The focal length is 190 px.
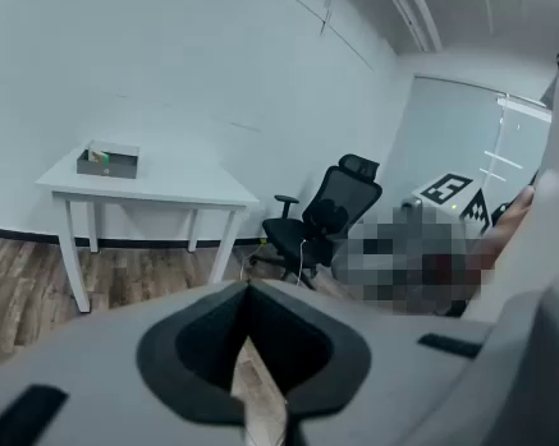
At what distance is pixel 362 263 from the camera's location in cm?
20.6

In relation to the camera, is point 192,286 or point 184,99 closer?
point 184,99

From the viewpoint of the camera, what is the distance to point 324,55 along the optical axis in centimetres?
123.3

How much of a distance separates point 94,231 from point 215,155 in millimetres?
980

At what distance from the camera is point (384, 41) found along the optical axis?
1505mm

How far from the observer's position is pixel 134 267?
108.9 centimetres

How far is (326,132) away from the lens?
1.69 metres

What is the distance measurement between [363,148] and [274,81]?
1497 mm

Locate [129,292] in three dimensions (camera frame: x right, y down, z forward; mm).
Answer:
(-865, 455, 940)

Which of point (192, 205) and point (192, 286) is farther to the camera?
point (192, 286)

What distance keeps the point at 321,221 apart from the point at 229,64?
1366mm

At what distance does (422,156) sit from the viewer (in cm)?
187.7

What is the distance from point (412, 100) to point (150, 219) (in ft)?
9.89

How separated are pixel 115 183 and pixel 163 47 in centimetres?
82.8

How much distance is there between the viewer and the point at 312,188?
197.9 centimetres

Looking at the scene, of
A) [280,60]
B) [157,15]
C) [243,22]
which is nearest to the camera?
[157,15]

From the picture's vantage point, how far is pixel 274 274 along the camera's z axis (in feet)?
5.60

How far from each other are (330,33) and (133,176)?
1821 mm

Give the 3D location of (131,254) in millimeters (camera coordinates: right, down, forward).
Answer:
(-1046, 273, 1153)

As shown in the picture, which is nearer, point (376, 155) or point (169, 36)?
point (169, 36)

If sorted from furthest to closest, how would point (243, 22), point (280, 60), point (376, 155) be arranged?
1. point (376, 155)
2. point (280, 60)
3. point (243, 22)

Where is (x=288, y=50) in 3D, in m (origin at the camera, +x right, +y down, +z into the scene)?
(0.115, -1.219, 1.057)

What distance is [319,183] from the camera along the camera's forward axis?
2.00 metres
